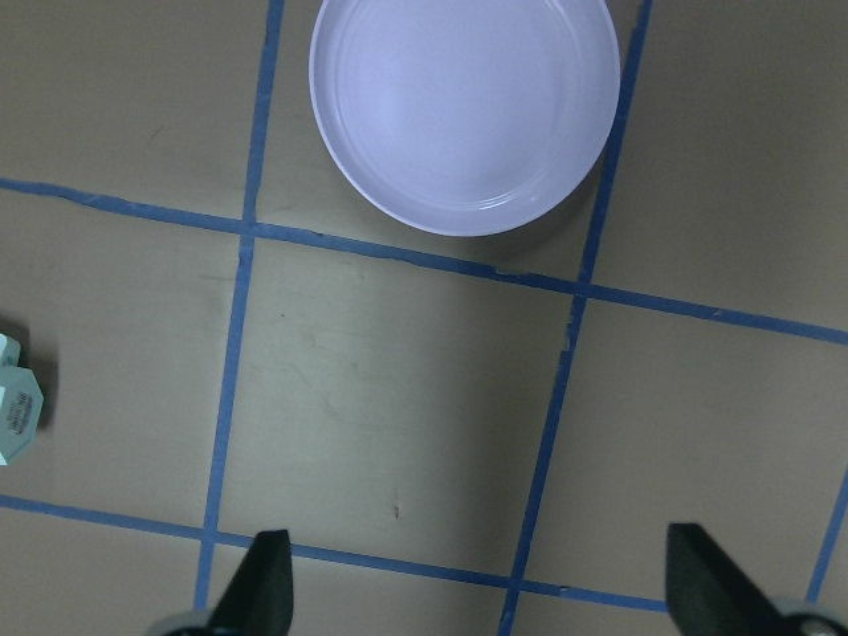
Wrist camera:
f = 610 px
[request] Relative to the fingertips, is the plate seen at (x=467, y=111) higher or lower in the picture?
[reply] Higher
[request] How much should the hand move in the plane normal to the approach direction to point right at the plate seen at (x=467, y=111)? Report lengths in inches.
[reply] 0.5 inches to the right, then 6.7 inches up
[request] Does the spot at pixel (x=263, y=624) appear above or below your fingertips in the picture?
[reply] Below
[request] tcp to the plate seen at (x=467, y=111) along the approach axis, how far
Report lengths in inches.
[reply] Around 11.0 inches
